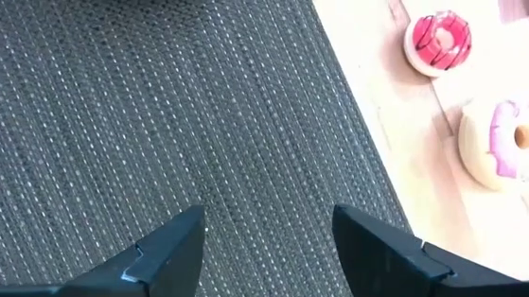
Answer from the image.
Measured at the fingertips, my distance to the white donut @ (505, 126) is 20.9 cm.
